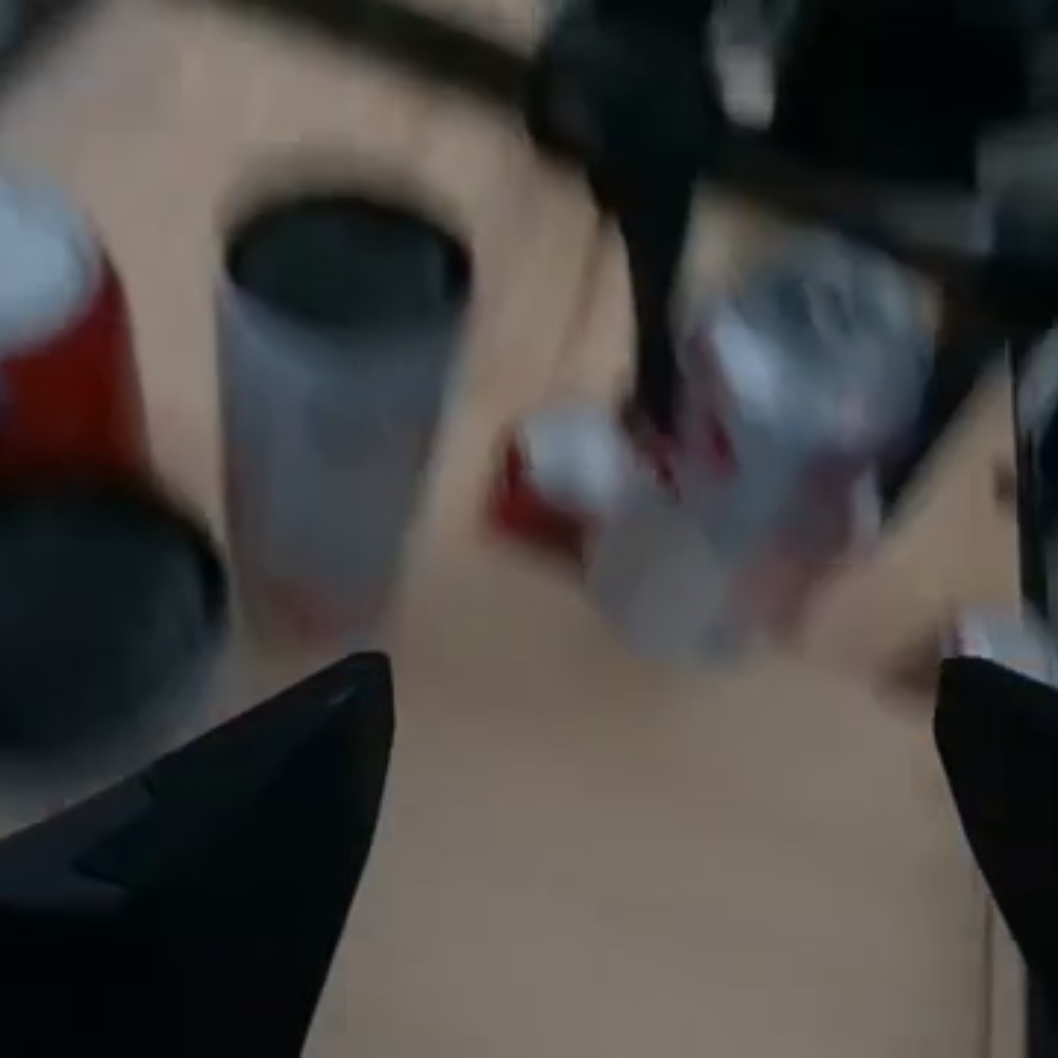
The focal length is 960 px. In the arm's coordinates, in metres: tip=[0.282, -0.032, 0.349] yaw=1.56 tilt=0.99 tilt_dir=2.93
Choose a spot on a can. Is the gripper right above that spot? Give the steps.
Can: pixel (774, 442)
Going straight down, the gripper lands at: (411, 1001)
Error right in the picture ≈ 0.056 m
Error up in the picture ≈ 0.106 m
Picture right, in the arm's axes = (cos(yaw), sin(yaw)) = (cos(1.56), sin(1.56)) = (0.011, 1.000)
Picture up, in the arm's axes = (-sin(yaw), cos(yaw)) = (-1.000, 0.011)
Move = error right × picture right + error up × picture up = 0.056 × (0.011, 1.000) + 0.106 × (-1.000, 0.011) = (-0.105, 0.057) m
New position = tip + move = (0.282, -0.032) + (-0.105, 0.057) = (0.177, 0.025) m
Distance to move = √((-0.105)² + 0.057²) = 0.119 m
Lined up (within 0.02 m)? 0.119 ≥ 0.02, so no
